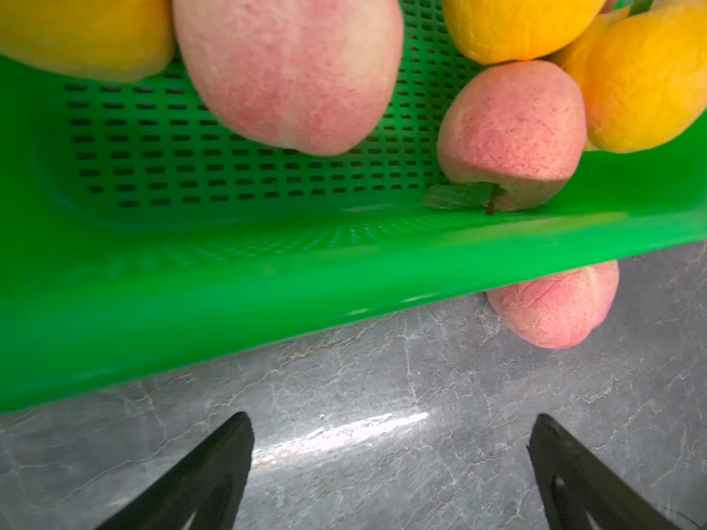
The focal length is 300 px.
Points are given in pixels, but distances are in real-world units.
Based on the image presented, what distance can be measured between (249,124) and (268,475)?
15.3 centimetres

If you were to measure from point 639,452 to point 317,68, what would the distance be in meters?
0.386

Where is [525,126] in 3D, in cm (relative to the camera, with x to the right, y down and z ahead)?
(7.9, -6.0, 12.7)

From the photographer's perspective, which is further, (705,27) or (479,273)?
(705,27)

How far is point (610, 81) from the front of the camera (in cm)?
12.9

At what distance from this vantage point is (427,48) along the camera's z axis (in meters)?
0.180

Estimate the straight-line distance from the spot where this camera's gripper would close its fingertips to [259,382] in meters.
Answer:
0.083

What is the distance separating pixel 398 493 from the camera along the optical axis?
0.176 metres

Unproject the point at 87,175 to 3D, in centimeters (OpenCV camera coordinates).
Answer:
(-10.9, -3.5, 13.6)

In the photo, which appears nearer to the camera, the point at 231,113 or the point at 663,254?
the point at 231,113

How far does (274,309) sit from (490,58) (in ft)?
0.501

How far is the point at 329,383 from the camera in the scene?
0.165 metres

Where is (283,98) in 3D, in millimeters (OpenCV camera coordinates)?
(-22, -51, 100)

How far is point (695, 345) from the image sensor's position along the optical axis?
0.280m

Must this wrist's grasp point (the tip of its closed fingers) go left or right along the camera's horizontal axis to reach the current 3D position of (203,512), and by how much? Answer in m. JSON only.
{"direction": "left", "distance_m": 0.051}

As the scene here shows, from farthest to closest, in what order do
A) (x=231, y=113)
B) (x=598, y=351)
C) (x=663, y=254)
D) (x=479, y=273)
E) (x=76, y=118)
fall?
(x=663, y=254) → (x=598, y=351) → (x=76, y=118) → (x=231, y=113) → (x=479, y=273)

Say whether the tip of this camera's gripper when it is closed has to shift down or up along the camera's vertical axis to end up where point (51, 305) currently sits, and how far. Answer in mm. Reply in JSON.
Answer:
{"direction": "up", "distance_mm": 43}

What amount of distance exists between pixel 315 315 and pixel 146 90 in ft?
0.452

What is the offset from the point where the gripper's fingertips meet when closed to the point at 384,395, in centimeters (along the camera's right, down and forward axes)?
(0.8, 2.2, 7.9)

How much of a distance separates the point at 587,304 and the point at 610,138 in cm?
8.4

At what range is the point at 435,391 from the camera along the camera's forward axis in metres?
0.184

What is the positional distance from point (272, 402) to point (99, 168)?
0.123m

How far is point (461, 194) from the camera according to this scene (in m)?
0.165

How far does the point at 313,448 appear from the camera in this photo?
16.2 centimetres

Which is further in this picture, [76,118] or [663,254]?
[663,254]

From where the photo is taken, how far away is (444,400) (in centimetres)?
18.6

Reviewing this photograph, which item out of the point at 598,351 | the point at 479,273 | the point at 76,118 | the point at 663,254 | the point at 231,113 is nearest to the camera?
the point at 479,273
